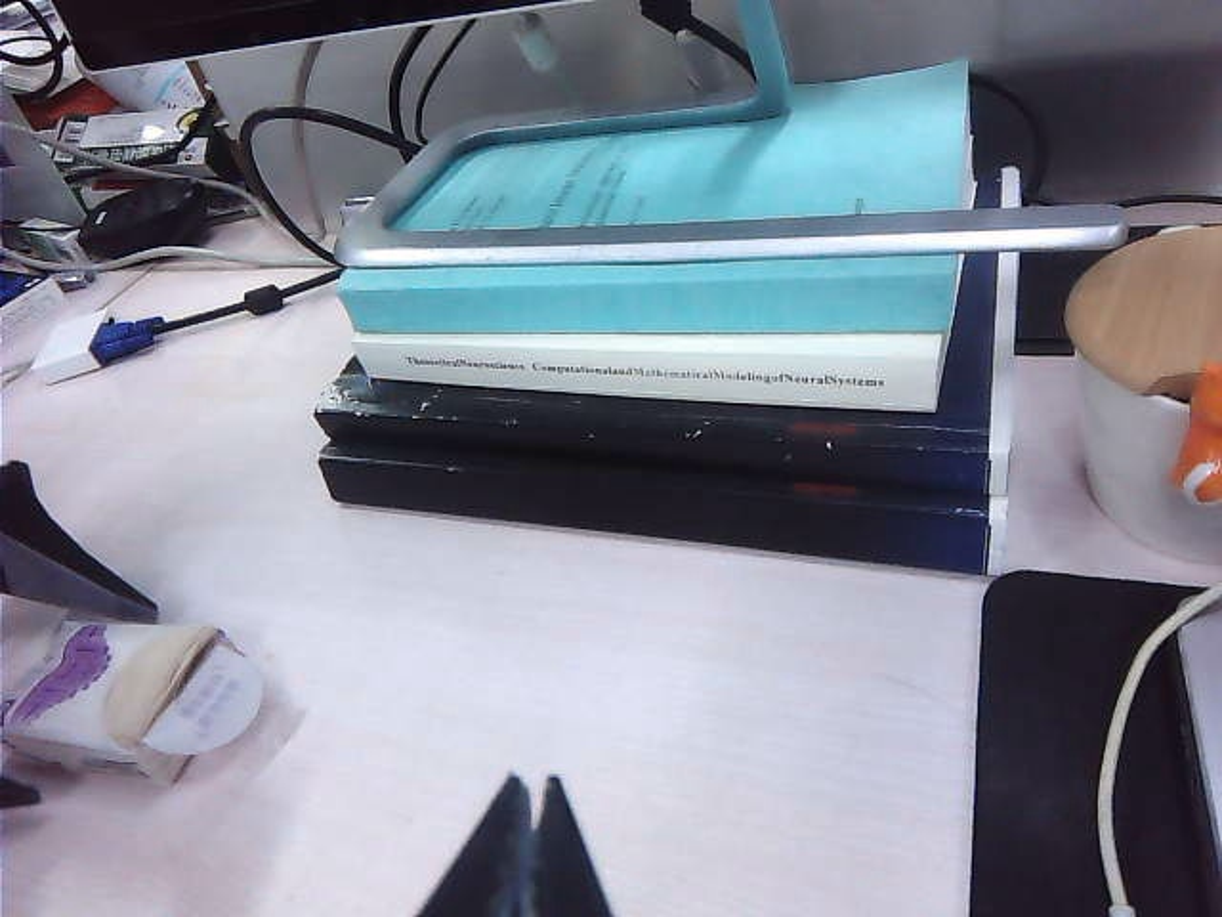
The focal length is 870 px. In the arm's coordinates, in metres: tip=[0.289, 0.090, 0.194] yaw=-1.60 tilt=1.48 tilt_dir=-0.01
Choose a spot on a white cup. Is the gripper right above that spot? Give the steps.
White cup: at (1131, 430)
Going straight down, the gripper lands: below the image
Error right in the image ~ 0.149 m
Error up in the image ~ 0.174 m
Image right, in the arm's axes = (cos(yaw), sin(yaw)) = (cos(-1.60), sin(-1.60)) = (-0.029, -1.000)
Image up, in the arm's axes = (-sin(yaw), cos(yaw)) = (1.000, -0.029)
Move = error right * image right + error up * image up = 0.149 * (-0.029, -1.000) + 0.174 * (1.000, -0.029) = (0.170, -0.154) m
Goal = tip + move = (0.289, 0.090) + (0.170, -0.154) = (0.459, -0.064) m
Length of the move = sqrt(0.170**2 + (-0.154)**2) = 0.229 m
Lined up (within 0.02 m)? 0.229 >= 0.02, so no
